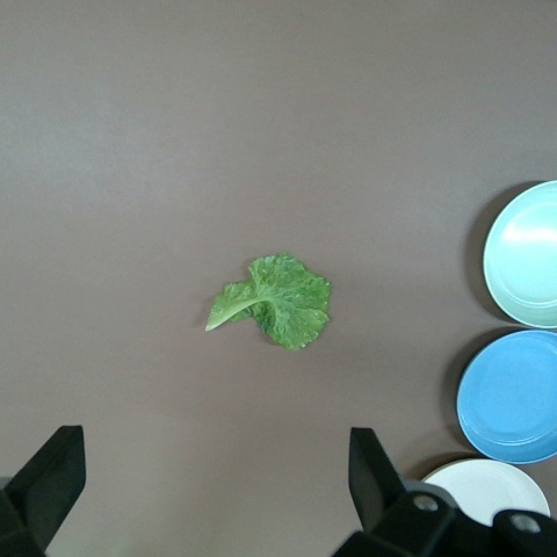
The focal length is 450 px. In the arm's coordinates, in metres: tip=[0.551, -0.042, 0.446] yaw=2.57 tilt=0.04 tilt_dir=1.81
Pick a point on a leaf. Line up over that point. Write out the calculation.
Leaf: pixel (286, 298)
Going straight down, the gripper lands at: (227, 290)
Gap right in the picture: about 0.078 m
Gap up in the picture: about -0.010 m
Picture right, in the arm's axes = (cos(yaw), sin(yaw)) = (cos(2.57), sin(2.57)) = (-0.841, 0.541)
Picture up, in the arm's axes = (-sin(yaw), cos(yaw)) = (-0.541, -0.841)
Move = gap right * picture right + gap up * picture up = 0.078 * (-0.841, 0.541) + (-0.010) * (-0.541, -0.841) = (-0.060, 0.051) m
Goal = tip + move = (0.551, -0.042) + (-0.060, 0.051) = (0.491, 0.009) m
Distance to move = sqrt((-0.060)^2 + 0.051^2) = 0.079 m
Lined up to begin with (within 0.02 m)? 0.079 >= 0.02, so no
